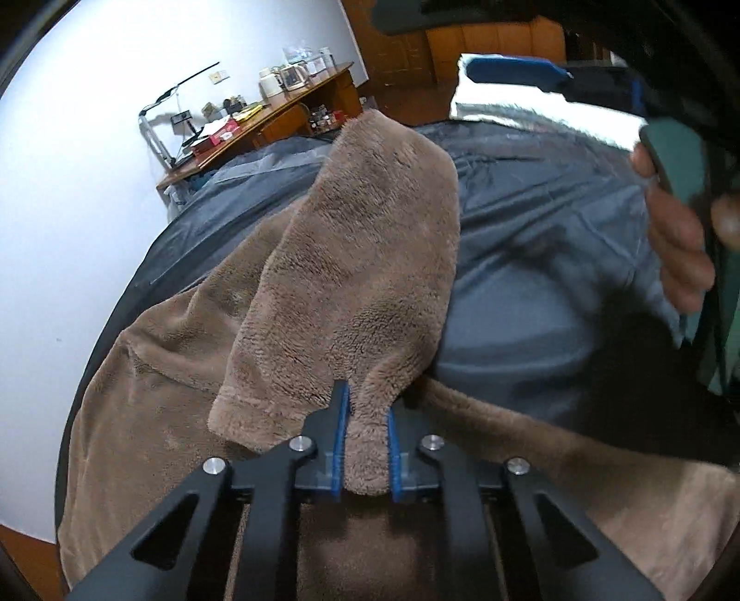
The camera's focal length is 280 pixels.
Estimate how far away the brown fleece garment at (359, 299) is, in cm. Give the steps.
Real size ≈ 8.3 cm
Endpoints: (265, 266), (442, 329)
Apparent size = √((442 - 265)² + (329 - 266)²) = 188 px
Distance from the camera = focal length · real size / apparent size = 280 · 8.3 / 188 = 12.4 cm
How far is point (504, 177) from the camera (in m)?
0.190
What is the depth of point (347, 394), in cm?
10.1
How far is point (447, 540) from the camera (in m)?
0.041
